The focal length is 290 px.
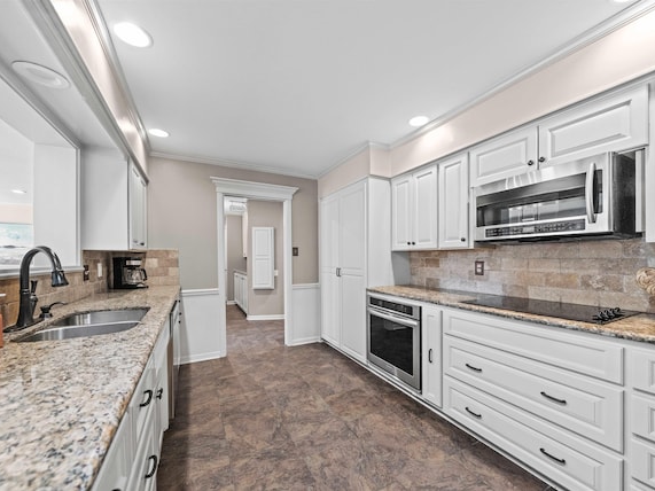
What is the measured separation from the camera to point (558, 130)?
1831 millimetres

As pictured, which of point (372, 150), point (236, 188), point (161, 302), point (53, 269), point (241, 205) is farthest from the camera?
point (241, 205)

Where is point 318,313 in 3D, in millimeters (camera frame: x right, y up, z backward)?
(-135, -1008, -4353)

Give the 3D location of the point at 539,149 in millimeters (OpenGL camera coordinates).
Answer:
(1390, 628, -1919)

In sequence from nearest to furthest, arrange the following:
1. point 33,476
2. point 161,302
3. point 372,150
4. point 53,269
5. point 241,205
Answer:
point 33,476 → point 53,269 → point 161,302 → point 372,150 → point 241,205

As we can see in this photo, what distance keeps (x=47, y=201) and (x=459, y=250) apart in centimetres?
329

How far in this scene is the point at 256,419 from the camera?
229 centimetres

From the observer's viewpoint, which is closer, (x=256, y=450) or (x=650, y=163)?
(x=650, y=163)

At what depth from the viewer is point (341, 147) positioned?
333 cm

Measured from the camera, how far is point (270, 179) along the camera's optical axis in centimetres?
410

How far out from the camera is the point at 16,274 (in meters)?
1.46

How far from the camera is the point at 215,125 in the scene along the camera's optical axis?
276cm

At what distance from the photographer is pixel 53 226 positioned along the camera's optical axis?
2.05 meters

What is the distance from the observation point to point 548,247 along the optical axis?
83.4 inches

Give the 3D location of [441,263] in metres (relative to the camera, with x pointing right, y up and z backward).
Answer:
(1.16, -0.18, -3.00)

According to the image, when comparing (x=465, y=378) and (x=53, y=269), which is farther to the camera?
(x=465, y=378)

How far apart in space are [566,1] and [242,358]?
4041 millimetres

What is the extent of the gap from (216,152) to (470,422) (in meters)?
3.56

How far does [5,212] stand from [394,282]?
9.98 ft

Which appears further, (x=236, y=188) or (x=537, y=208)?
(x=236, y=188)

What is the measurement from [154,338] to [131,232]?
5.01 ft

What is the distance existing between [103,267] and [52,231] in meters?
0.94

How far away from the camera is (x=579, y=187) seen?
1704mm
